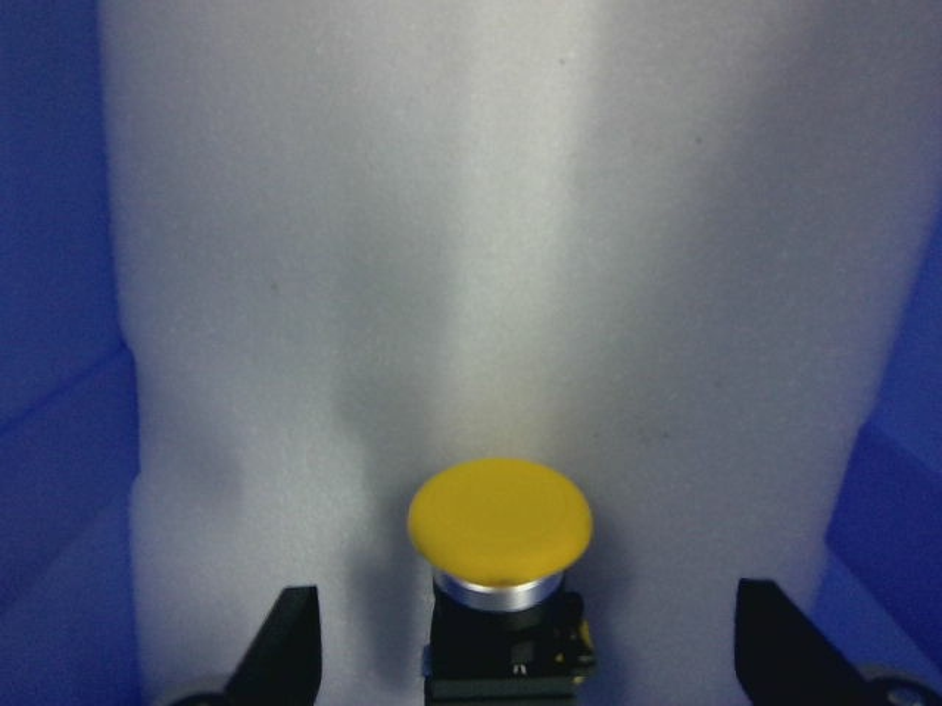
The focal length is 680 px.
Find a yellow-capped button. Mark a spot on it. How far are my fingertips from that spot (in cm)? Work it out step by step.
Where the fingertips would meet: pixel (524, 599), depth ≈ 16.0 cm
Yellow-capped button: pixel (498, 522), depth ≈ 14.3 cm
Forward = object depth - fingertip depth = 14.3 - 16.0 = -1.7 cm
Right of the fingertips ≈ -0.7 cm
Down from the fingertips ≈ -2.2 cm
Total distance = √(forward² + right² + down²) = √((-1.7)² + (-0.7)² + (-2.2)²) = 2.9 cm
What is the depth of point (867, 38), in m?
0.136
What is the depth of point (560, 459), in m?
0.165
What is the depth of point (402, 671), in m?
0.185
